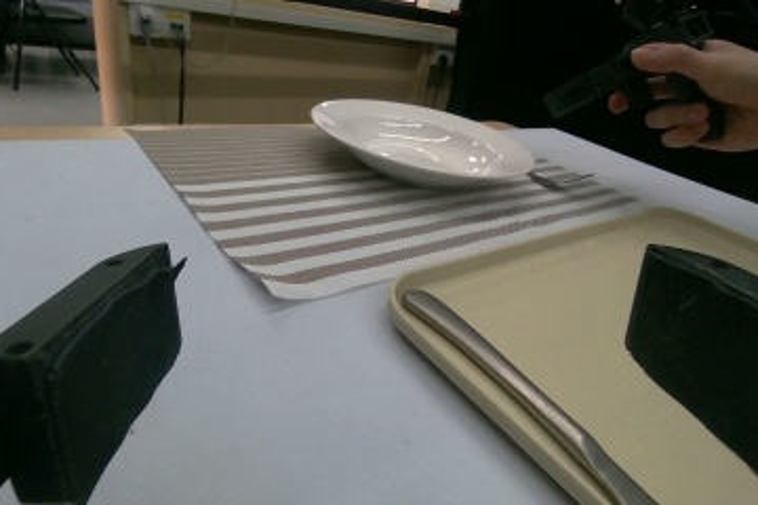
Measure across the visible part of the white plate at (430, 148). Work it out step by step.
Actual size ≈ 19.1 cm
Edge pixels: (316, 125), (530, 168)
Apparent size = √((530 − 316)² + (168 − 125)²) = 218 px
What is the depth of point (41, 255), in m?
0.230
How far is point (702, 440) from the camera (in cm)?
19.9
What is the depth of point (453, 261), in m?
0.273
